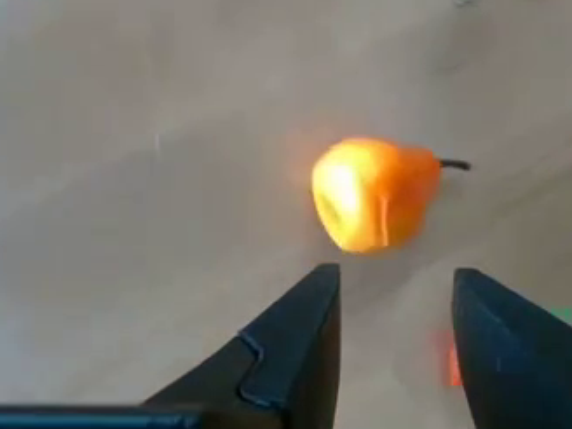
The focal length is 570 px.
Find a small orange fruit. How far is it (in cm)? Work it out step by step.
Pixel: (374, 196)
Edge pixels: (390, 142), (390, 246)
Apparent size = 246 - 142 = 104 px
Actual size ≈ 2.7 cm
Depth = focal length × actual size / apparent size = 570 × 2.7 / 104 = 14.8 cm
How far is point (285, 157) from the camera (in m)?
0.159
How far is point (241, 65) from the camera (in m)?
0.151
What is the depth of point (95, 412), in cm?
3.6
